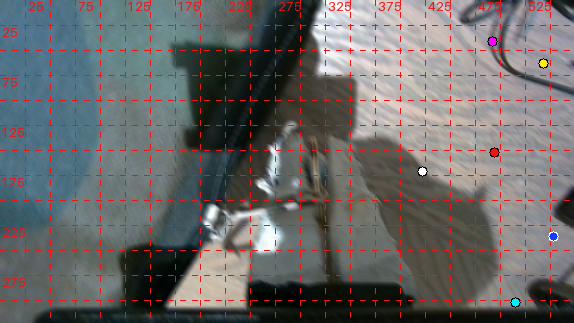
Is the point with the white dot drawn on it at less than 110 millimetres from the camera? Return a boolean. false
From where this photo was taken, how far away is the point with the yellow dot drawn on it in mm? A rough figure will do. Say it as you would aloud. two hundred forty-five millimetres
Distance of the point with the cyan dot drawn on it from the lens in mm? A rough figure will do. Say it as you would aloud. three hundred eight millimetres
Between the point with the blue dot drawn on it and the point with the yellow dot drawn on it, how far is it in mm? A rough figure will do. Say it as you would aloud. one hundred seventy-two millimetres
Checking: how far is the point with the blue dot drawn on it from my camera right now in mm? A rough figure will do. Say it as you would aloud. two hundred eighty-nine millimetres
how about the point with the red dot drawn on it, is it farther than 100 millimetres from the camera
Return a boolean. true
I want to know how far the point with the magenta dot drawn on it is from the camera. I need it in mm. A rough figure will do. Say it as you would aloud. two hundred thirty-eight millimetres
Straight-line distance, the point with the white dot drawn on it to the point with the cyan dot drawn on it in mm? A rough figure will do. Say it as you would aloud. one hundred ninety-three millimetres
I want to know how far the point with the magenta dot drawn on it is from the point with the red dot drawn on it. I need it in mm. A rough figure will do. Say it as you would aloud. ninety-eight millimetres
